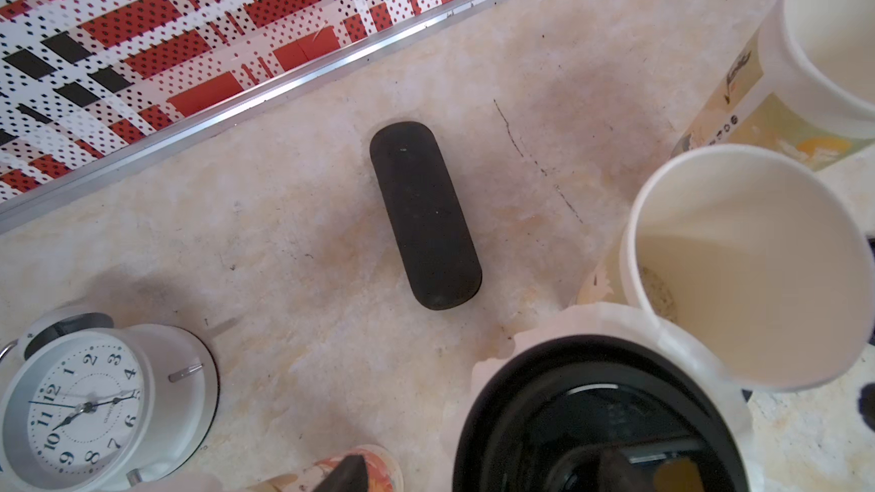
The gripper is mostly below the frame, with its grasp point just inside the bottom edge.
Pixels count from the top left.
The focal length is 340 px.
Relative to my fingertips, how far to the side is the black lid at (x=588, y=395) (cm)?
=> right 3.1cm
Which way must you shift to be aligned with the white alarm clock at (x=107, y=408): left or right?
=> left
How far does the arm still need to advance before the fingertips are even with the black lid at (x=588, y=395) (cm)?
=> 1.2cm
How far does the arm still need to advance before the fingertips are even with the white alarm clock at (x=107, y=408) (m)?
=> 0.113m
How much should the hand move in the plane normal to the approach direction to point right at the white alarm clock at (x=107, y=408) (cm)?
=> left 26.2cm, down 9.5cm
